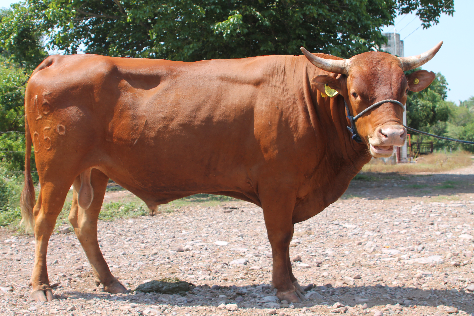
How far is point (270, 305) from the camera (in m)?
3.510
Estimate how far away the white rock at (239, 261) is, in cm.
481.2
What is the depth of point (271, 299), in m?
3.631
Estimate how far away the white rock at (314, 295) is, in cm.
371.7
